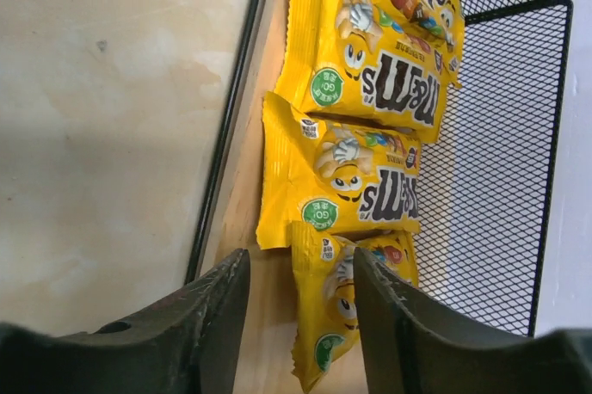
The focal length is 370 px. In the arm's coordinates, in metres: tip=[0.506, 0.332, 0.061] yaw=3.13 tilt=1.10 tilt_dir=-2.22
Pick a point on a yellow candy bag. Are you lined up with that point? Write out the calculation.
Yellow candy bag: pixel (342, 168)
Going straight down, the gripper lands at: (300, 260)
Offset right in the picture ≈ 0.030 m
Offset up in the picture ≈ 0.037 m
Picture right, in the arm's axes = (cos(yaw), sin(yaw)) = (cos(3.13), sin(3.13)) = (-1.000, 0.012)
Picture up, in the arm's axes = (-sin(yaw), cos(yaw)) = (-0.012, -1.000)
Move = offset right × picture right + offset up × picture up = 0.030 × (-1.000, 0.012) + 0.037 × (-0.012, -1.000) = (-0.030, -0.037) m
Target = tip + move = (0.506, 0.332) + (-0.030, -0.037) = (0.476, 0.295) m
Length of the move = √((-0.030)² + (-0.037)²) = 0.048 m
Lined up (within 0.02 m)? 0.048 ≥ 0.02, so no
